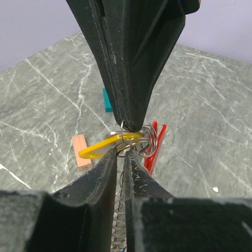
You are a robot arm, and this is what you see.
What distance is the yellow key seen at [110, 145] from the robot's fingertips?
10 mm
